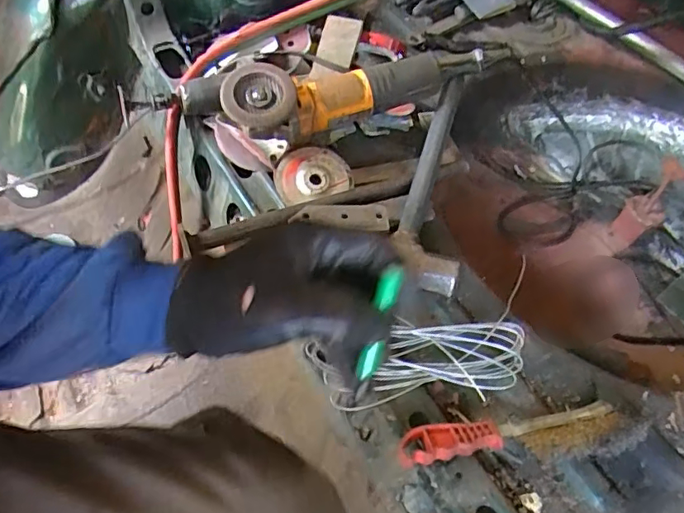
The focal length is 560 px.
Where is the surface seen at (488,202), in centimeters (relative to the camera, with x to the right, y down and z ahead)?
(23.3, -8.5, 88.8)

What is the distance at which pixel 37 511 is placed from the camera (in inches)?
11.23

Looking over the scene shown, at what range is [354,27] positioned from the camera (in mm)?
794

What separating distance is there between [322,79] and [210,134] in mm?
174

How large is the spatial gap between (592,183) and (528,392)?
1.704 ft

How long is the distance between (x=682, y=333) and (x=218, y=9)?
845 mm

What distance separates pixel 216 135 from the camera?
73.2 cm

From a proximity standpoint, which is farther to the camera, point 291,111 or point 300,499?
point 291,111

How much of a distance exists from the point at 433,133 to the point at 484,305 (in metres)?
0.223

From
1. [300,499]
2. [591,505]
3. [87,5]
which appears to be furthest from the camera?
[87,5]

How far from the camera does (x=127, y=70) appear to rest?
2.863ft

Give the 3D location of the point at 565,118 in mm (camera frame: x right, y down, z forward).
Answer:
(412, -255, 1035)

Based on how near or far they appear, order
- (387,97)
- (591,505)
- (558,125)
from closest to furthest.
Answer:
(591,505), (387,97), (558,125)

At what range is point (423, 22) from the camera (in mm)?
938

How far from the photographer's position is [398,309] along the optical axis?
1.986 ft

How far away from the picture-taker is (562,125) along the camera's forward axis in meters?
1.027

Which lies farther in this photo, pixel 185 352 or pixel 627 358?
pixel 627 358

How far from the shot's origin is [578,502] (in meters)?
0.509

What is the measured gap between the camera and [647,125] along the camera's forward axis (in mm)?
1010

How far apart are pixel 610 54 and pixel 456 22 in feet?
0.897

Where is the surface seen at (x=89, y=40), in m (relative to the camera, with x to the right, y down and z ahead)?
(-0.380, -0.325, 0.827)

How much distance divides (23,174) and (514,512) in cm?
88.1

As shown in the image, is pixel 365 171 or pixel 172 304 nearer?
pixel 172 304
